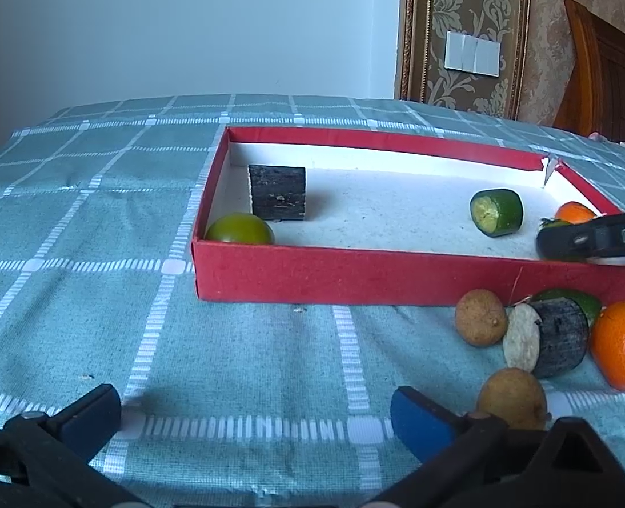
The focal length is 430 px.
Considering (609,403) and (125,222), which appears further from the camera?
(125,222)

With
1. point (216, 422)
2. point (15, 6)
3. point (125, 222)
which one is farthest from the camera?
point (15, 6)

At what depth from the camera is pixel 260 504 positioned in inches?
4.63

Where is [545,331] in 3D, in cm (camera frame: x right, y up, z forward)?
(9.9, -3.0, 15.9)

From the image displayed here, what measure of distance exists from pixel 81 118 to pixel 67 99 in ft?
0.807

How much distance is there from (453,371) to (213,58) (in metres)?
0.791

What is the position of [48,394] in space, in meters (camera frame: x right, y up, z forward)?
(-0.106, -0.056, 0.142)

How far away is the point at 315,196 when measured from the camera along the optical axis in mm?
305

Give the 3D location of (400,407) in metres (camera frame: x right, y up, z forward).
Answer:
(0.029, -0.048, 0.129)

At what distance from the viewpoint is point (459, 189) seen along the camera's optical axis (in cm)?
34.7

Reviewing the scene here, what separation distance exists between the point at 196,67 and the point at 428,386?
31.22 inches

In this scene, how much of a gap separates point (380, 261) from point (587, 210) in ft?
0.647

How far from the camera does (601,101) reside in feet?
3.299

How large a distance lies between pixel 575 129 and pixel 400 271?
1222 mm

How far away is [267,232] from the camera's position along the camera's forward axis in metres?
0.208

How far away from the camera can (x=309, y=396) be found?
0.160 metres

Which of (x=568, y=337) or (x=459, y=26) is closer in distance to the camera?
(x=568, y=337)

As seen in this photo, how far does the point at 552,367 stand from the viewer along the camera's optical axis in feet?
0.529

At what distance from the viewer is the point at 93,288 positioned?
20.5 centimetres

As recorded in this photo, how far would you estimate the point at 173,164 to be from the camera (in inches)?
14.21

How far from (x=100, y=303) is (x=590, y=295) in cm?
25.5

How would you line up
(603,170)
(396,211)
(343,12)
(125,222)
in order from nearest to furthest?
(125,222), (396,211), (603,170), (343,12)

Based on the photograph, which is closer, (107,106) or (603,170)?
(603,170)
